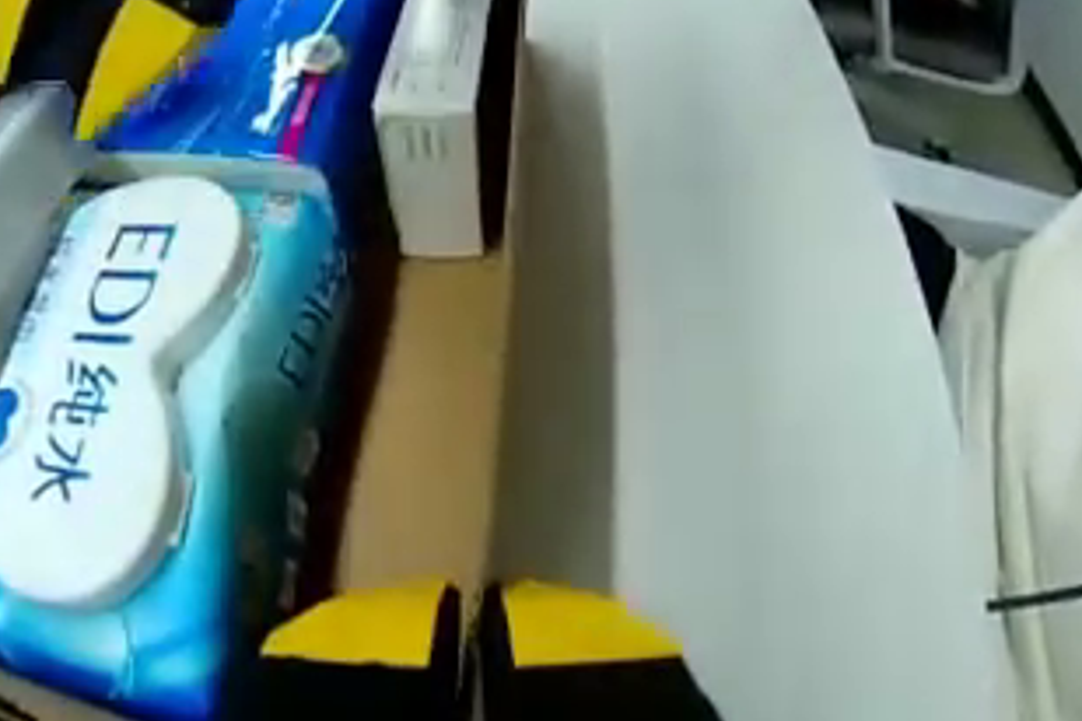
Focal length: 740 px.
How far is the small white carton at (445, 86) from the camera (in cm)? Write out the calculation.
True size ≈ 2.8 cm
Edges: (380, 83), (481, 88)
Size in pixels = sqrt((481 - 380)^2 + (88 - 83)^2) = 101 px
Distance from the camera = focal length * true size / size in pixels = 740 * 2.8 / 101 = 20.5 cm
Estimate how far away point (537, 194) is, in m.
0.265
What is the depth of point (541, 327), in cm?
23.0
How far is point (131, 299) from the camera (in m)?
0.160
